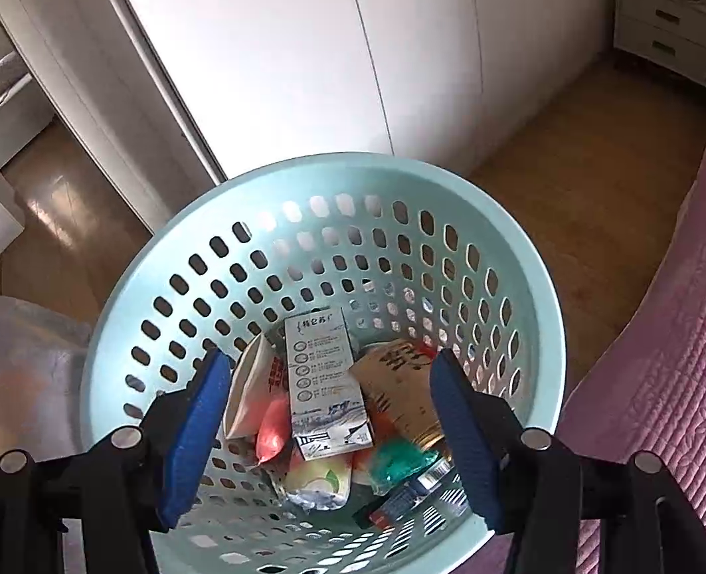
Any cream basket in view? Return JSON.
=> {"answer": false}
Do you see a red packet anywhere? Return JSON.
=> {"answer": true}
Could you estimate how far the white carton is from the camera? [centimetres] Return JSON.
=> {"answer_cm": 29.5}
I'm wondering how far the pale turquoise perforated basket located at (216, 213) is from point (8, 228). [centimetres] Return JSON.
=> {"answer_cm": 245.5}
